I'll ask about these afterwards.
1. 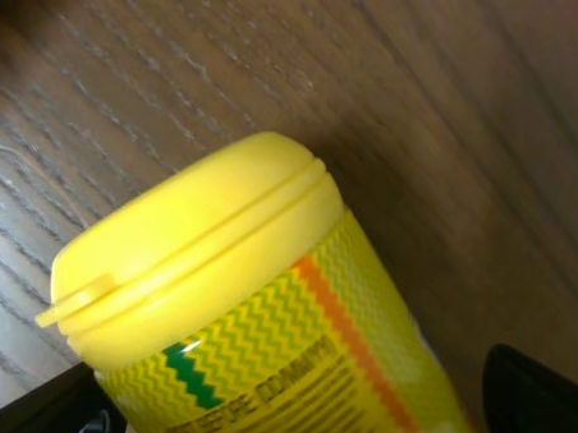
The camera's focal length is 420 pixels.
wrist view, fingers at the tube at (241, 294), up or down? Up.
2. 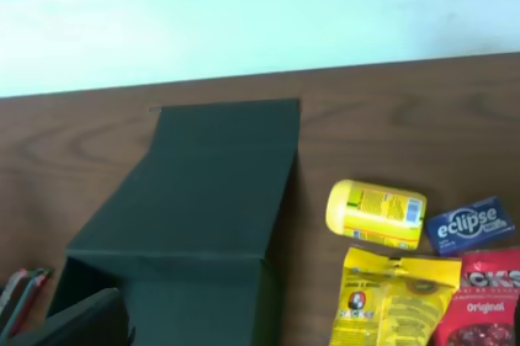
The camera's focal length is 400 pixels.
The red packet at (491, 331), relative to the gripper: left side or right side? Right.
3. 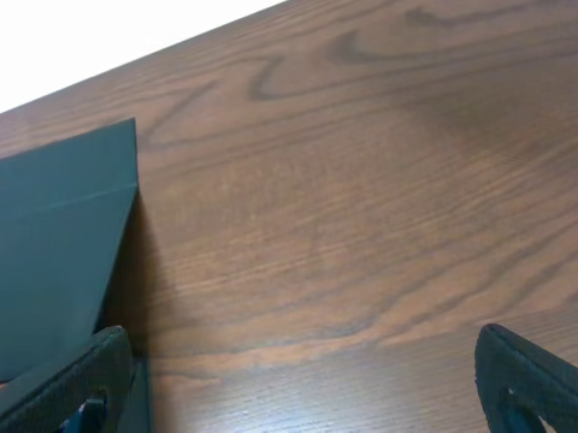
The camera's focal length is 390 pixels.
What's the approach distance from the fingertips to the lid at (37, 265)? 9.3 in.
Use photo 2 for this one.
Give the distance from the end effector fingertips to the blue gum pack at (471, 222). 13.1 in.
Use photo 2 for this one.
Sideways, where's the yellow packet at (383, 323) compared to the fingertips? Right 2.2 in.
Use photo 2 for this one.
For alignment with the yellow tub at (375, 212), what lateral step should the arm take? Right 2.1 in.
